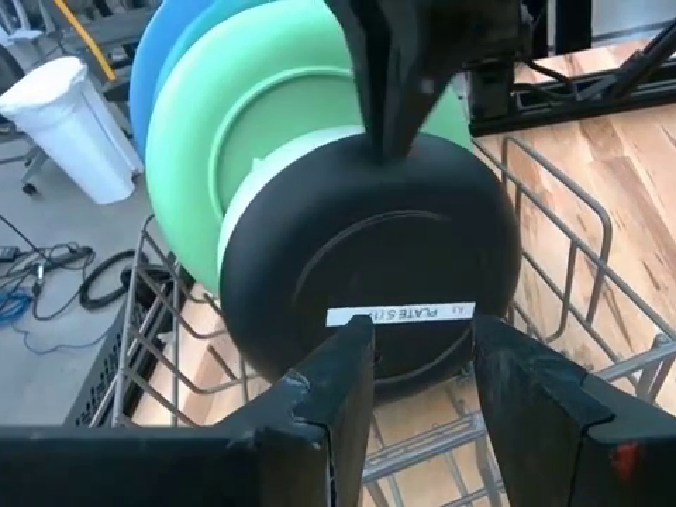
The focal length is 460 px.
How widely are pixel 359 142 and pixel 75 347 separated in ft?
6.158

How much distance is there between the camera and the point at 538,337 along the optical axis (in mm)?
352

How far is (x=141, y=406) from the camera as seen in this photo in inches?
17.04

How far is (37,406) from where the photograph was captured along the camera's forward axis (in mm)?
1624

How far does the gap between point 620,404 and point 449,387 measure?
0.302 metres

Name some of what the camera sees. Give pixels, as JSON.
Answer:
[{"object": "black dish", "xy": [371, 268]}]

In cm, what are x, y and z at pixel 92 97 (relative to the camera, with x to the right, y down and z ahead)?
(-118.3, -75.5, 234.3)

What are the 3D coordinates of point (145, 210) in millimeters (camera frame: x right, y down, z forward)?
(-947, -213, 2377)

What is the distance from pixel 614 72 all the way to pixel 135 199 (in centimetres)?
240.7

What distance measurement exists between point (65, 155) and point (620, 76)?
8.153 ft

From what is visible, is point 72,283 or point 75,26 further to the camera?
point 72,283

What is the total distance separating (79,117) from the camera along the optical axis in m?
2.266

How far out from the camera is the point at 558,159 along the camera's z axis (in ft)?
1.611

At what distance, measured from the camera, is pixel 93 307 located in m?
1.913

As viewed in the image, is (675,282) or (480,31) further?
(675,282)

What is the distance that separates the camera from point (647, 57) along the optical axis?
0.474m

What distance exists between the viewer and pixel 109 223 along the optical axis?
238.9 centimetres
